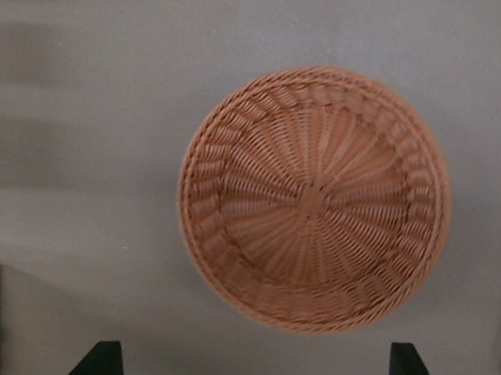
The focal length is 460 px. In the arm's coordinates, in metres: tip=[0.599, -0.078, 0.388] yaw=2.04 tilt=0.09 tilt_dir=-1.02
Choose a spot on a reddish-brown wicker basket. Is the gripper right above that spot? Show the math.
Reddish-brown wicker basket: at (315, 185)
Spot straight below the gripper: (309, 192)
Gap right in the image ≈ 0.007 m
Gap up in the image ≈ 0.009 m
Image right, in the arm's axes = (cos(yaw), sin(yaw)) = (cos(2.04), sin(2.04)) = (-0.452, 0.892)
Image up, in the arm's axes = (-sin(yaw), cos(yaw)) = (-0.892, -0.452)
Move = gap right * image right + gap up * image up = 0.007 * (-0.452, 0.892) + 0.009 * (-0.892, -0.452) = (-0.011, 0.002) m
New position = tip + move = (0.599, -0.078) + (-0.011, 0.002) = (0.588, -0.076) m
Distance to move = sqrt((-0.011)^2 + 0.002^2) = 0.011 m
Lined up (within 0.02 m)? 0.011 < 0.02, so yes
